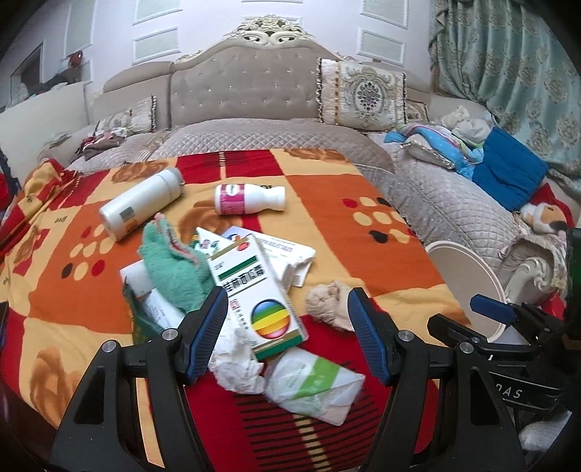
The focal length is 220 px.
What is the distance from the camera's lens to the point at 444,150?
0.871 metres

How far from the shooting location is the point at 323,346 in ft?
0.662

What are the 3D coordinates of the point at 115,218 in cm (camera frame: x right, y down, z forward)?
(-26.4, -2.8, 26.8)

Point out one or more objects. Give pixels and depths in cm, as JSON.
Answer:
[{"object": "blanket-covered table", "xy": [363, 225], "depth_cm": 35.3}]

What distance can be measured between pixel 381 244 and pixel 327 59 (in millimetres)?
1530

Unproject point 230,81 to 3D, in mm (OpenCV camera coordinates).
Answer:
(-407, -1099, 1264)

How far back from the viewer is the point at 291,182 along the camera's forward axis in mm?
454

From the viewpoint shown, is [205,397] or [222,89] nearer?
[205,397]

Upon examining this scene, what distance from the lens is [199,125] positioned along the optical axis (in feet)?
4.034

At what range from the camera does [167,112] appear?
1375 mm

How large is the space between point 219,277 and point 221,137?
1083 millimetres

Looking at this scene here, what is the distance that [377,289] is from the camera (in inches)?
10.08

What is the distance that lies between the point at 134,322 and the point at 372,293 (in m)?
0.263

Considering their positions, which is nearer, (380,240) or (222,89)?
(380,240)

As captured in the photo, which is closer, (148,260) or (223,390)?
(223,390)

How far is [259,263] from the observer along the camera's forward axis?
0.622 feet

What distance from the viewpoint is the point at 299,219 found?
36.0cm

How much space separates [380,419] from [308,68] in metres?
1.768
